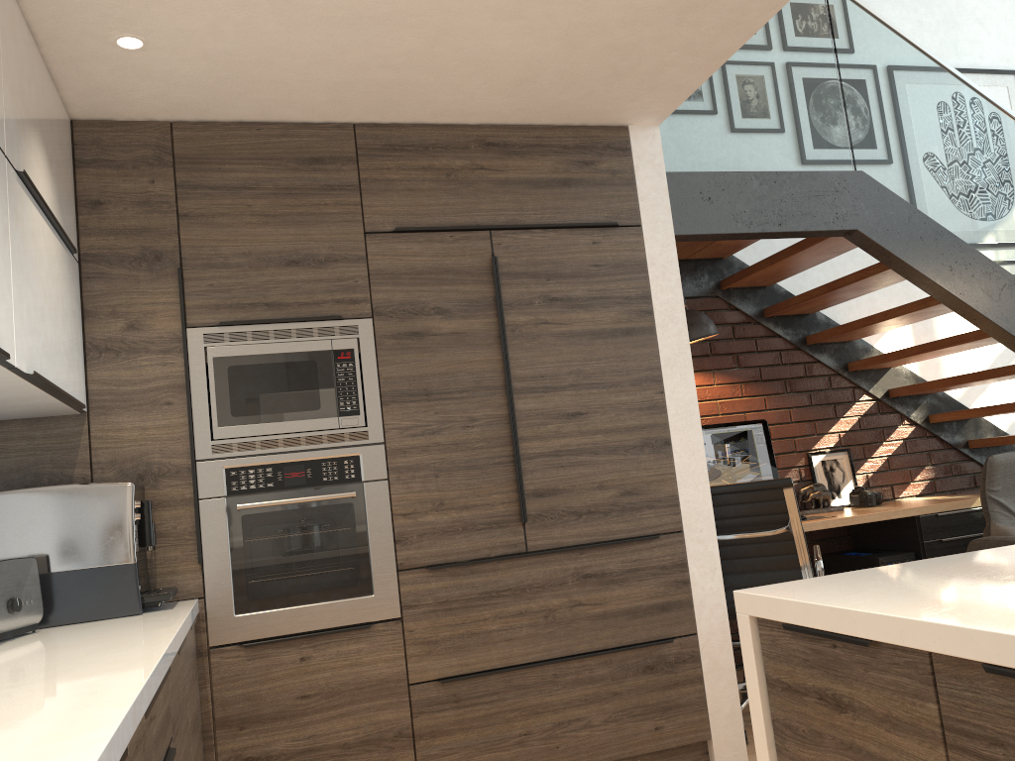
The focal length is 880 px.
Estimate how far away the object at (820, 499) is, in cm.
477.2
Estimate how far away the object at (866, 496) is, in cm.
482.4
